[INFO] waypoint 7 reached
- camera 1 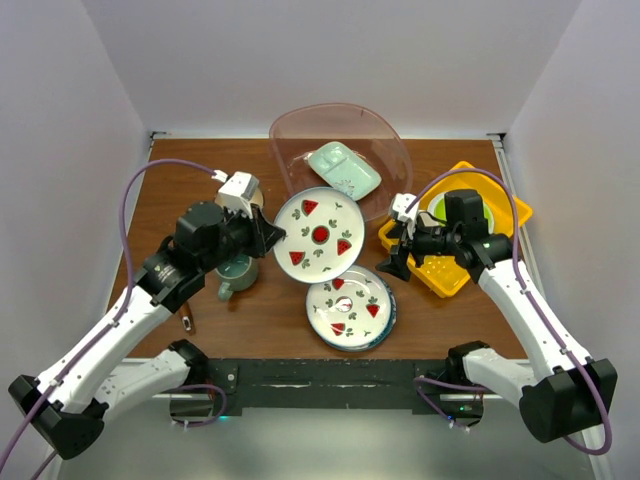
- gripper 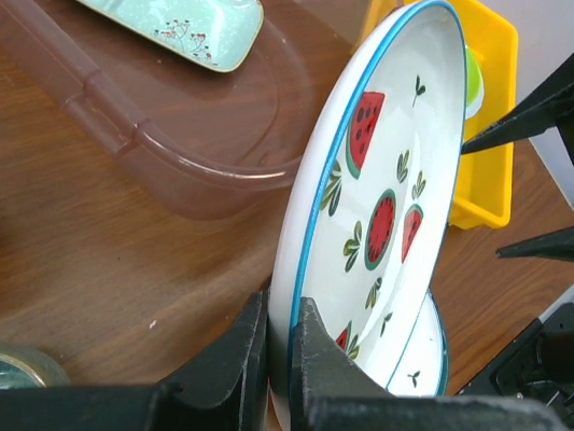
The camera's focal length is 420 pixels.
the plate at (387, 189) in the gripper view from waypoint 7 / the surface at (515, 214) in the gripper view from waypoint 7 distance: 488 mm
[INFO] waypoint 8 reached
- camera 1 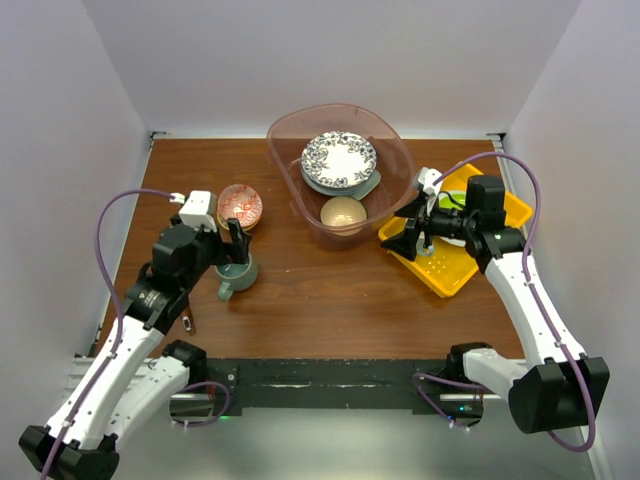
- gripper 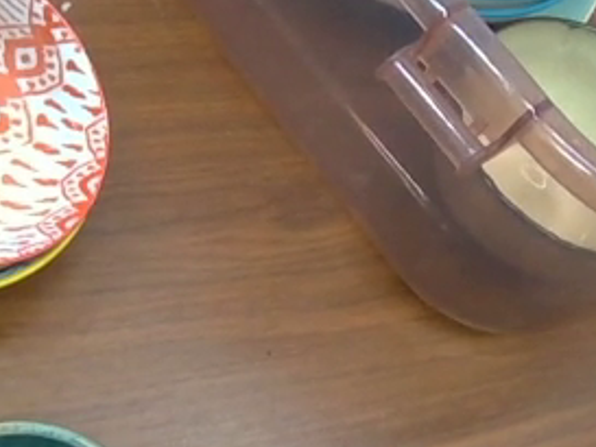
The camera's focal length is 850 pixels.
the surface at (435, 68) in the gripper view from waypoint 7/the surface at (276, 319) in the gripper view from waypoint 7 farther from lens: the surface at (435, 68) in the gripper view from waypoint 7
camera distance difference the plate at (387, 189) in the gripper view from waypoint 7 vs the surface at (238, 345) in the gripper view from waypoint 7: 110 mm
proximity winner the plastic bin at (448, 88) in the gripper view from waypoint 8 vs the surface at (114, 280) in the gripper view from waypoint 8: the plastic bin at (448, 88) in the gripper view from waypoint 8
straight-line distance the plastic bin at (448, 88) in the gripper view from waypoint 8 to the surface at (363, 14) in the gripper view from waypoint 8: 52 mm
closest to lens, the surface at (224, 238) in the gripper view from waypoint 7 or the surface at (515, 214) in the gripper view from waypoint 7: the surface at (224, 238) in the gripper view from waypoint 7
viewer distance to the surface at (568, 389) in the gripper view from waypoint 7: 479 mm
